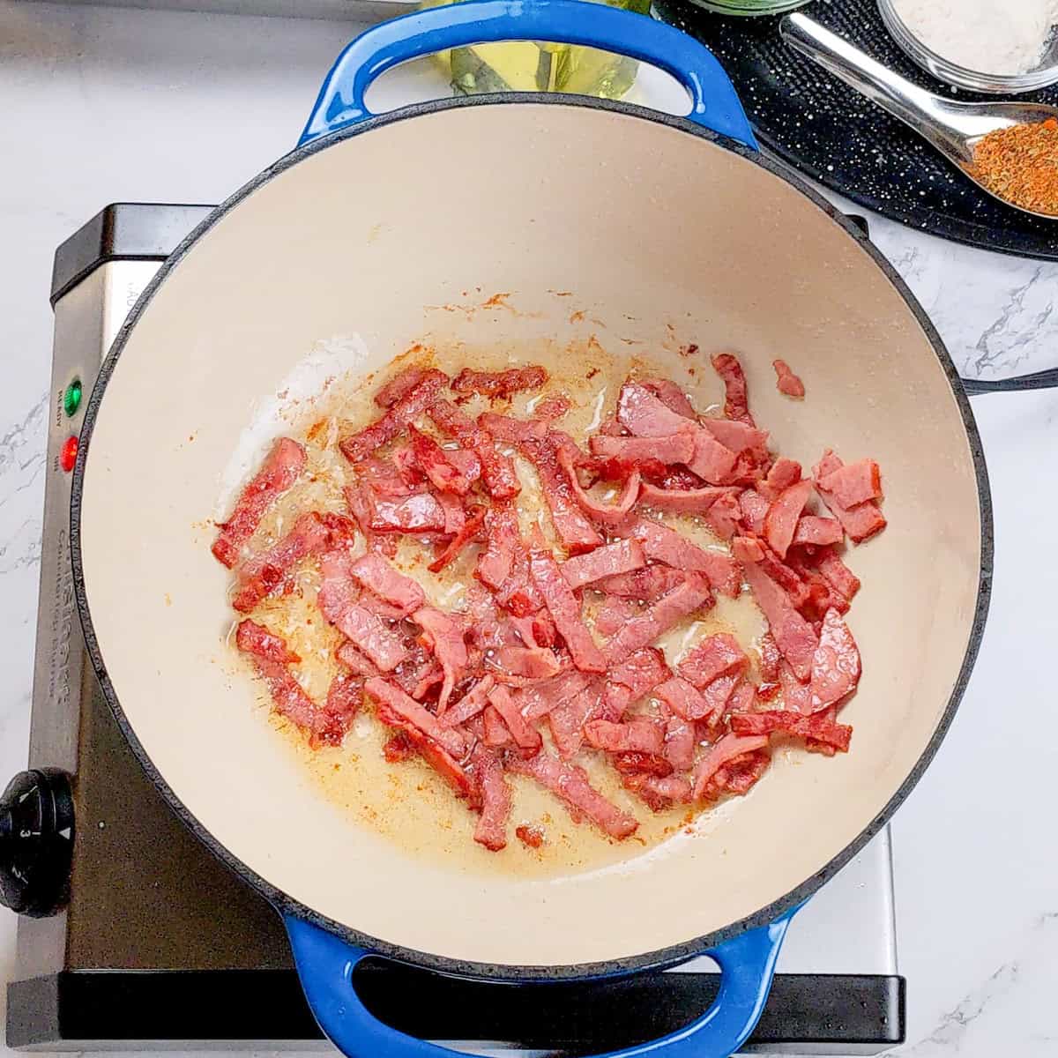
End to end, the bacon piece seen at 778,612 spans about 2.0 inches.
